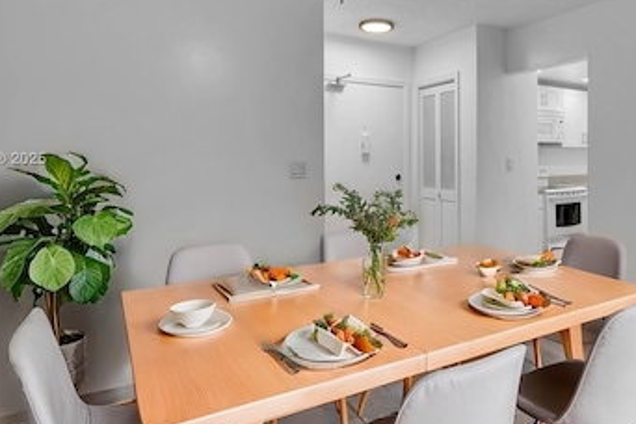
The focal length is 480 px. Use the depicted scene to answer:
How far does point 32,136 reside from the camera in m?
2.64

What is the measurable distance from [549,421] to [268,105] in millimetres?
2338

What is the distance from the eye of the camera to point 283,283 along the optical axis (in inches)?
75.6

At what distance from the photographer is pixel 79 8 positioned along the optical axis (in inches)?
104

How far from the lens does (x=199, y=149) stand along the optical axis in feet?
9.66

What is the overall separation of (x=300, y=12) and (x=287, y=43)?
239mm

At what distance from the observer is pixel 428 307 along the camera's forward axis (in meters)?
1.64

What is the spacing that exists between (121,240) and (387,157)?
2915 mm

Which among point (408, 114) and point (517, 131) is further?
point (408, 114)

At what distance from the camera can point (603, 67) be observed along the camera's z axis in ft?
10.4

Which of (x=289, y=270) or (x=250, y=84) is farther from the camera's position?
(x=250, y=84)

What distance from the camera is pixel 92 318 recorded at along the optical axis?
2856 millimetres

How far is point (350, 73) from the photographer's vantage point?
15.4 feet

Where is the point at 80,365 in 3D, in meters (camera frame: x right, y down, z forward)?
(-1.07, 0.70, 2.59)

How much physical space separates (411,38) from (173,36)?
8.47 feet

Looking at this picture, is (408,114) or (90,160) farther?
(408,114)

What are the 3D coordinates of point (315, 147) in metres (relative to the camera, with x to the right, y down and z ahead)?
(0.01, -0.44, 3.21)

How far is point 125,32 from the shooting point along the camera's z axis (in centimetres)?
273

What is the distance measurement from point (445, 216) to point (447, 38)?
179 centimetres

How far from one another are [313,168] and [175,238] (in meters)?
0.93

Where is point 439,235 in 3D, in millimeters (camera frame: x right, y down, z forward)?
(1279, 227, 4796)

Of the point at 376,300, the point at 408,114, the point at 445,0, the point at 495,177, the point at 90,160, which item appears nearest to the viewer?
the point at 376,300

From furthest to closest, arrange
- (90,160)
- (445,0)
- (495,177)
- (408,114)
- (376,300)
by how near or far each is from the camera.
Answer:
(408,114)
(495,177)
(445,0)
(90,160)
(376,300)
